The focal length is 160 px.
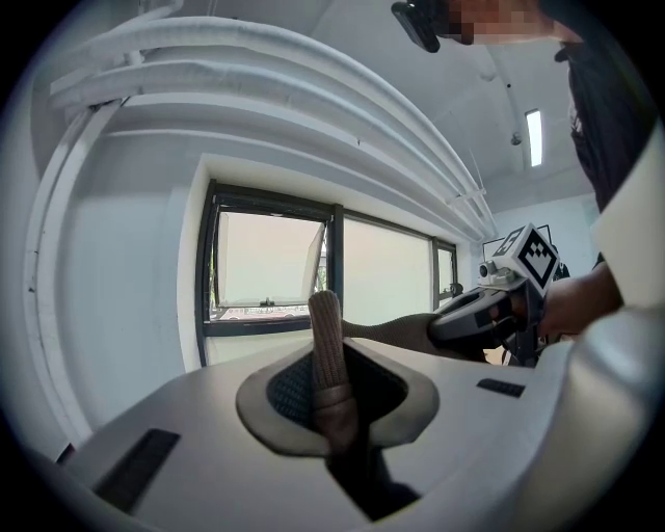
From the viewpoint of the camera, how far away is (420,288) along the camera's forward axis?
6.333 ft

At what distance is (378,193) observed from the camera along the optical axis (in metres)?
1.13

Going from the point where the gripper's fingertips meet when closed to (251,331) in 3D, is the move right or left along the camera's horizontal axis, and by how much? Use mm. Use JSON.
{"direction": "left", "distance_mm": 515}

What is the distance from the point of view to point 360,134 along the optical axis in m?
0.71

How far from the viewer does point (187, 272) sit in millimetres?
603

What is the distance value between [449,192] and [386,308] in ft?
4.38

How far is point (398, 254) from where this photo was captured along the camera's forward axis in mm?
1730

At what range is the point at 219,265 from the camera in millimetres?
1004

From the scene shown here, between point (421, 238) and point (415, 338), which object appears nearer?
point (415, 338)

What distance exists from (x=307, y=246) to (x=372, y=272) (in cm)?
67.7

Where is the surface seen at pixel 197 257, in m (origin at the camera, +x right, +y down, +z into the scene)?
(-0.760, -0.040, 0.729)

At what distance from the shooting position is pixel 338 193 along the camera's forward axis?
105.9cm

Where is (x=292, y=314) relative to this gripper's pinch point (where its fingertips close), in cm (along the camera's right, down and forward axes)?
(-35.3, 38.7, 120.3)

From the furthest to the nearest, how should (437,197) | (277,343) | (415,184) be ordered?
(437,197), (415,184), (277,343)

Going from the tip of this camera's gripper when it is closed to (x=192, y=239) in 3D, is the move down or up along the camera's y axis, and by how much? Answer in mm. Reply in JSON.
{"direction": "up", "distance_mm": 182}

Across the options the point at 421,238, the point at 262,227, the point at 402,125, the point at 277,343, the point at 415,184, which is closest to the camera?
the point at 402,125

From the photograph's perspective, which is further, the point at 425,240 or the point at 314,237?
the point at 425,240

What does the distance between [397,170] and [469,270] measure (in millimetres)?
2424

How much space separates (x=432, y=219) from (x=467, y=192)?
48.0 centimetres

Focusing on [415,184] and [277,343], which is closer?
[277,343]

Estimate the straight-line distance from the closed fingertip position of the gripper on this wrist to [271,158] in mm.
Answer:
960

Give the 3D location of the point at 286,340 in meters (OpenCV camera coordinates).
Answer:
(-0.327, 0.547, 1.034)

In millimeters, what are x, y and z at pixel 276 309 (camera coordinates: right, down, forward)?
(-467, 382, 1261)

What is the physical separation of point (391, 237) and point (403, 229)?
204 mm

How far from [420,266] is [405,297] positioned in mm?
533

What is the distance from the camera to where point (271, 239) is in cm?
117.5

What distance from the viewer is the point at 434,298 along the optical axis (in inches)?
80.06
